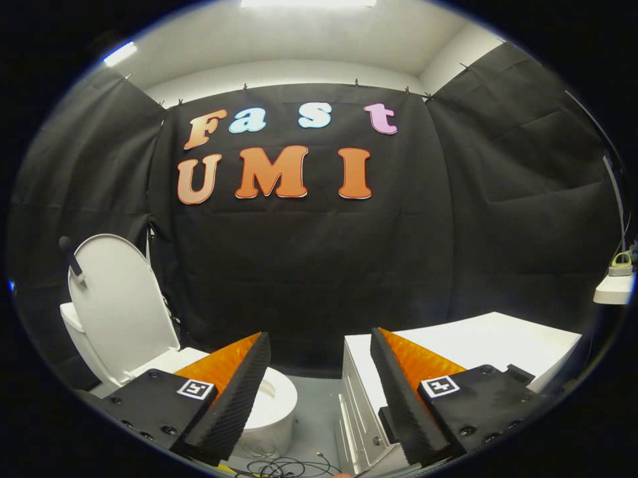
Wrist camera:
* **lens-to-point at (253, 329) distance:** 117.0 cm
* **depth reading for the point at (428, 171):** 107.8 cm
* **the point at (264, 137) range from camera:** 113.5 cm
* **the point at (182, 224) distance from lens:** 117.0 cm
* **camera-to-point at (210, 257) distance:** 115.8 cm
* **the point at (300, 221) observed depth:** 111.4 cm
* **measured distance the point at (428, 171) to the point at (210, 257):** 137.7 cm
